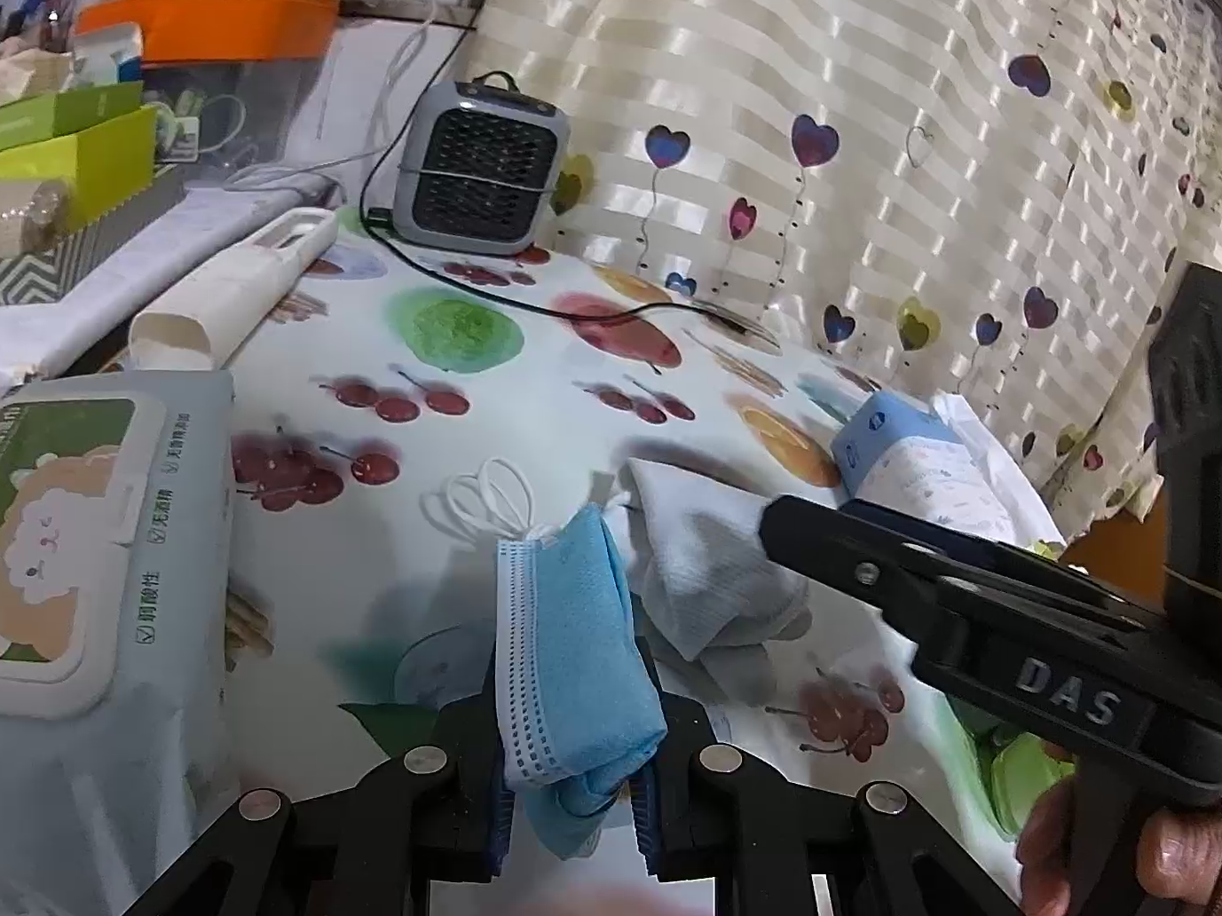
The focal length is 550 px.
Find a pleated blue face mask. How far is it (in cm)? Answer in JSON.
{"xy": [579, 705], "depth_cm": 8.2}
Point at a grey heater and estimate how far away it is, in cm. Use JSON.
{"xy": [480, 160], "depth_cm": 33.5}
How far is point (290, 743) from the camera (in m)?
0.13
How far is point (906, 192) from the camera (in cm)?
47.4
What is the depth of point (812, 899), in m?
0.05
